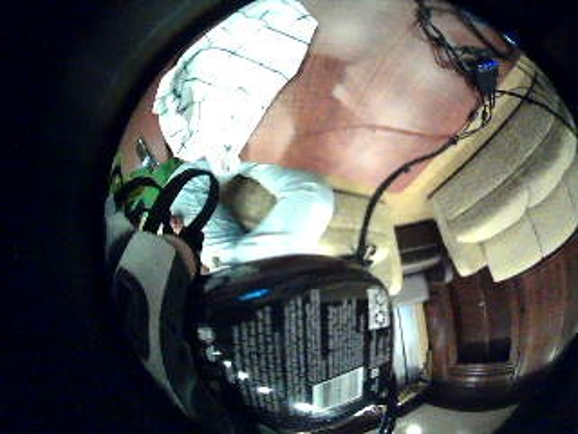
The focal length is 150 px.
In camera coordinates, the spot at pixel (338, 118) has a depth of 7.7 in.
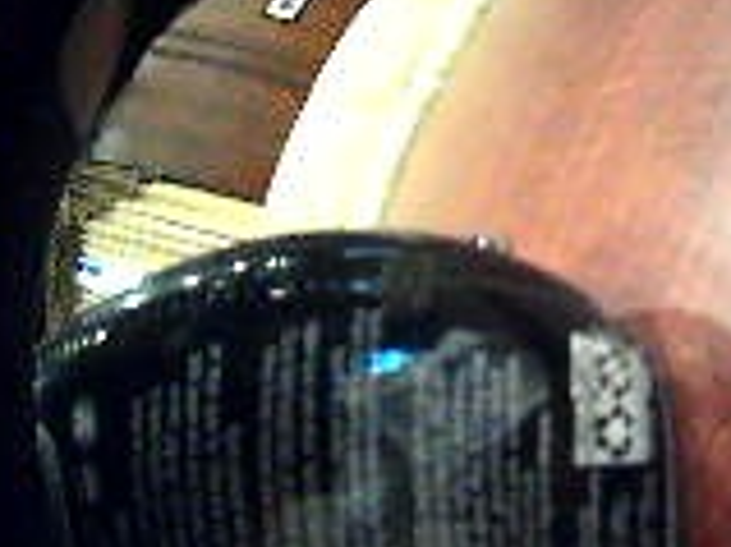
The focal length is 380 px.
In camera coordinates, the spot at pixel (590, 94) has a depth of 5.4 in.
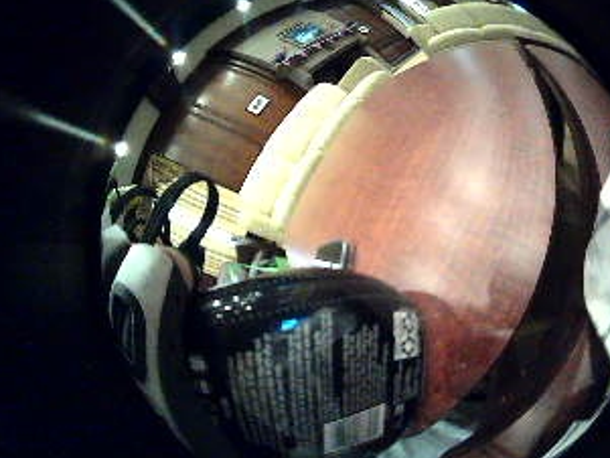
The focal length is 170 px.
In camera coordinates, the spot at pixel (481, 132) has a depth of 2.5 in.
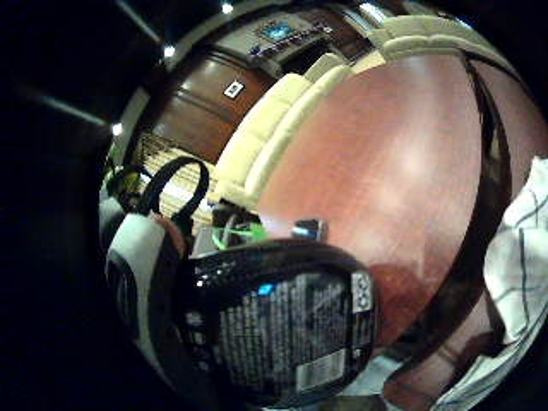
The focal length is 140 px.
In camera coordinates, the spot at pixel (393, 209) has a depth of 5.2 in.
